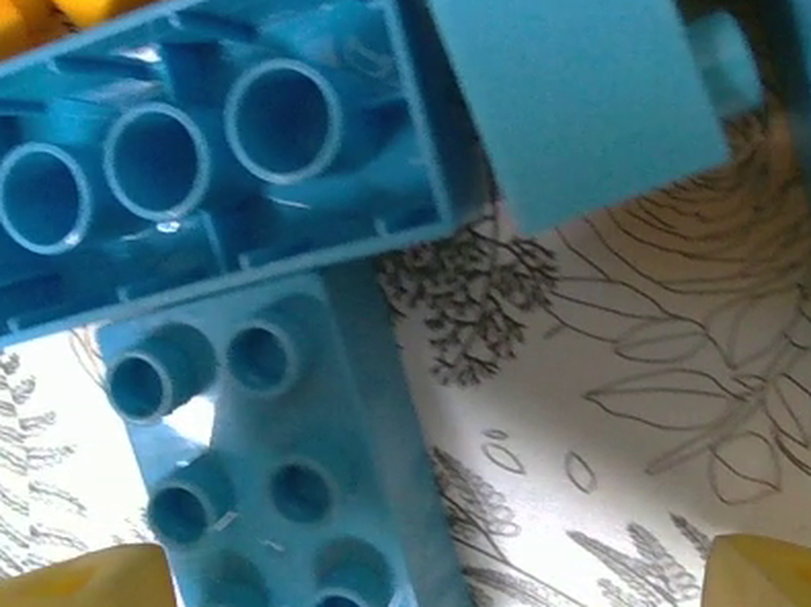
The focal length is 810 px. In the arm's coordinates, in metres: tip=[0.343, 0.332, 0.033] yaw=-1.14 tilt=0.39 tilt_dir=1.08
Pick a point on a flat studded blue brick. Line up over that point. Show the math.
Flat studded blue brick: at (290, 542)
Where the gripper would land: (453, 547)
Gap right in the picture ≈ -0.018 m
Gap up in the picture ≈ 0.003 m
Picture right, in the arm's axes = (cos(yaw), sin(yaw)) = (cos(-1.14), sin(-1.14)) = (0.418, -0.909)
Picture up, in the arm's axes = (-sin(yaw), cos(yaw)) = (0.909, 0.418)
Move = gap right · picture right + gap up · picture up = -0.018 · (0.418, -0.909) + 0.003 · (0.909, 0.418) = (-0.005, 0.018) m
Target = tip + move = (0.343, 0.332) + (-0.005, 0.018) = (0.338, 0.350) m
Distance to move = √((-0.005)² + 0.018²) = 0.019 m
Lined up before moving (within 0.02 m)? 0.019 < 0.02, so yes
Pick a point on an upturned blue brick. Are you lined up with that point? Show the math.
Upturned blue brick: at (179, 158)
Where the gripper would land: (453, 547)
Gap right in the picture ≈ -0.032 m
Gap up in the picture ≈ 0.049 m
Picture right, in the arm's axes = (cos(yaw), sin(yaw)) = (cos(-1.14), sin(-1.14)) = (0.418, -0.909)
Picture up, in the arm's axes = (-sin(yaw), cos(yaw)) = (0.909, 0.418)
Move = gap right · picture right + gap up · picture up = -0.032 · (0.418, -0.909) + 0.049 · (0.909, 0.418) = (0.031, 0.050) m
Target = tip + move = (0.343, 0.332) + (0.031, 0.050) = (0.374, 0.382) m
Distance to move = √(0.031² + 0.050²) = 0.059 m
Lined up (within 0.02 m)? 0.059 ≥ 0.02, so no
